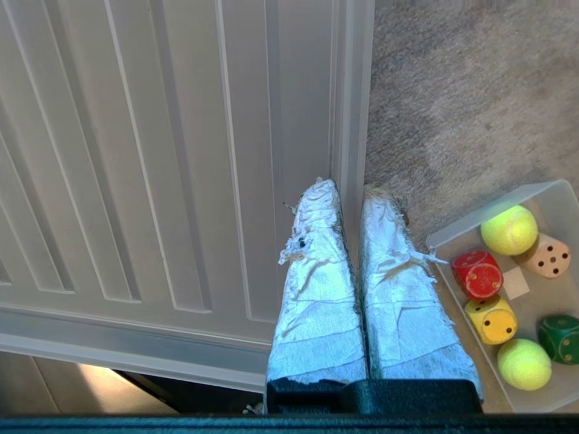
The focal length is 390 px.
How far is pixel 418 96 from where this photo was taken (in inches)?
19.52

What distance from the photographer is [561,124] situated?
1.596 ft

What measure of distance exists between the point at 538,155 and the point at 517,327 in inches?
9.00

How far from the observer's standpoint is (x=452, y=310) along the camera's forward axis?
0.53 meters

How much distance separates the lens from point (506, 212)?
44.7cm

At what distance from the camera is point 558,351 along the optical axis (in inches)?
19.07

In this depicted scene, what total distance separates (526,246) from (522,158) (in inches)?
4.88

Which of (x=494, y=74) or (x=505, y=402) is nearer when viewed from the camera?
(x=494, y=74)

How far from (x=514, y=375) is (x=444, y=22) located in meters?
0.47

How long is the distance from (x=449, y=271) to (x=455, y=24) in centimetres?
32.5

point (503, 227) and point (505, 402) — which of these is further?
point (505, 402)

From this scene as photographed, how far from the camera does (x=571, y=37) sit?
18.53 inches

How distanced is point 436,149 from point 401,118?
0.06 m

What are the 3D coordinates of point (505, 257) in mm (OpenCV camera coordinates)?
(299, 56, 517)

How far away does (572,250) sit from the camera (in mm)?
494

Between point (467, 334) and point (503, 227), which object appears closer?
point (503, 227)

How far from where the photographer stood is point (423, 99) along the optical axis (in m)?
0.50

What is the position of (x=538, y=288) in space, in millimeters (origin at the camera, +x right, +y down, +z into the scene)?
(350, 101, 519)

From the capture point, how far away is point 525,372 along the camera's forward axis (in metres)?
0.48

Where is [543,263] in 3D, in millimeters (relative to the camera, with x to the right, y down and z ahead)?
(320, 59, 466)

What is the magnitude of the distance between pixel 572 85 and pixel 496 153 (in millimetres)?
128
